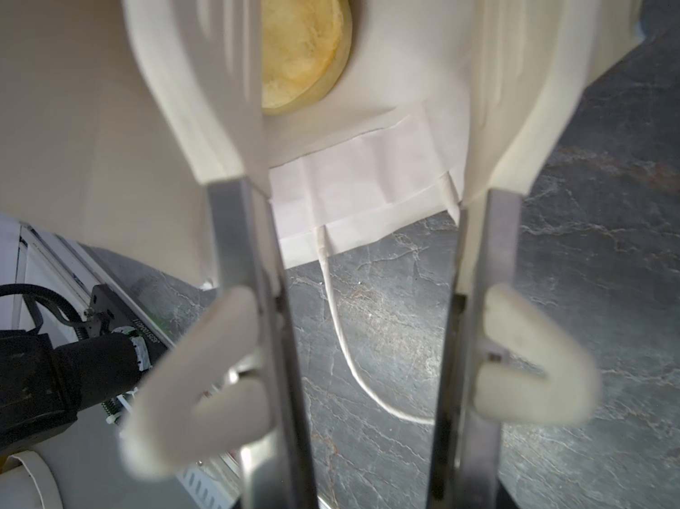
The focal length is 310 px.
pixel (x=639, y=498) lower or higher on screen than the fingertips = lower
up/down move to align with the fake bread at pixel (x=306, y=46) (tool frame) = 0.104 meters up
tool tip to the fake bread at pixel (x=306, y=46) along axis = 0.081 meters
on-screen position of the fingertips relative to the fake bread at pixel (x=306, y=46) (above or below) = below
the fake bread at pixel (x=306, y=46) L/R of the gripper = left
